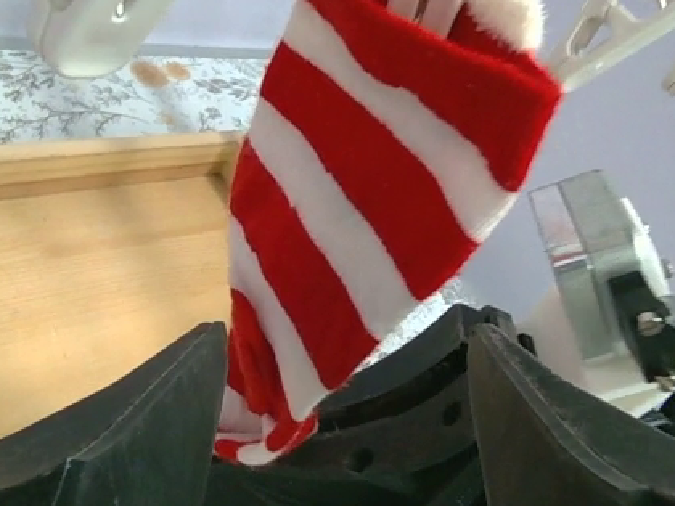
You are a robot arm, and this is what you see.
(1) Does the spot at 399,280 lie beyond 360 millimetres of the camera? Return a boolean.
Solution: False
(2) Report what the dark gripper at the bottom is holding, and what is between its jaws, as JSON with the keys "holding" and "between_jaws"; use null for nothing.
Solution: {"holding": null, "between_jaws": "lower end of the striped fabric"}
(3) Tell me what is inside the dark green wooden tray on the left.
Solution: The tray is light natural wood rather than dark green, and the part of it in view looks empty.
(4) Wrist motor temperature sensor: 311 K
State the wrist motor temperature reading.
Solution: 311 K
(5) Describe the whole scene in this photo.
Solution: A red and white striped piece of fabric, which looks like a sock, hangs down the middle of the view above dark gripper jaws. To the left is a light wooden tray, with a white surface printed with grey branches and leaves behind it. White mechanical parts show along the top, and a clear and metallic part is at the right against a pale lavender background.
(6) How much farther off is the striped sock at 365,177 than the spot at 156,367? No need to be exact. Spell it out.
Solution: Forty-two millimetres
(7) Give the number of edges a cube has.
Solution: A cube has 12 edges.
